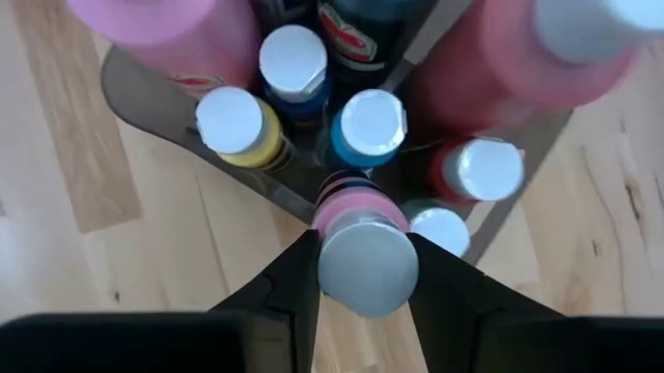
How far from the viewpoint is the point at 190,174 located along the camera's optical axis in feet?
0.770

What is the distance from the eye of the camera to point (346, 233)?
87 millimetres

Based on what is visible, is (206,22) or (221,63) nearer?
(206,22)

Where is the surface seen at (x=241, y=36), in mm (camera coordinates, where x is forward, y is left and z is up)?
(127, 34, 57)

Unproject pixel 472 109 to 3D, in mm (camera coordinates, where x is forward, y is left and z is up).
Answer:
(128, -53, 30)

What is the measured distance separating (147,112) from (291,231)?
11.8 centimetres

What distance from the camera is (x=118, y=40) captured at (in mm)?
98

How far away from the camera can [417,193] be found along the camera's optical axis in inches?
7.72

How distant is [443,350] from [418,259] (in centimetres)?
2.2

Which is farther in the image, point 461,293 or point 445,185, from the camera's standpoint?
point 445,185

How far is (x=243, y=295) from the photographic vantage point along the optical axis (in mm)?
65

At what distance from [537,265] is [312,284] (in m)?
0.227

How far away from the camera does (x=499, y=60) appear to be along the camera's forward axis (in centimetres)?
10.1

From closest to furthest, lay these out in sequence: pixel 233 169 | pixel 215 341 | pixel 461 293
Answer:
pixel 215 341 < pixel 461 293 < pixel 233 169

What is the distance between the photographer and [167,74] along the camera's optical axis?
0.413ft

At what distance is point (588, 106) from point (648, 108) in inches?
1.73

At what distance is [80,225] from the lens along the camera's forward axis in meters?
0.233

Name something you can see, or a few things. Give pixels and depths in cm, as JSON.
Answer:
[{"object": "pale cap", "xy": [368, 271], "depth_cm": 8.7}]
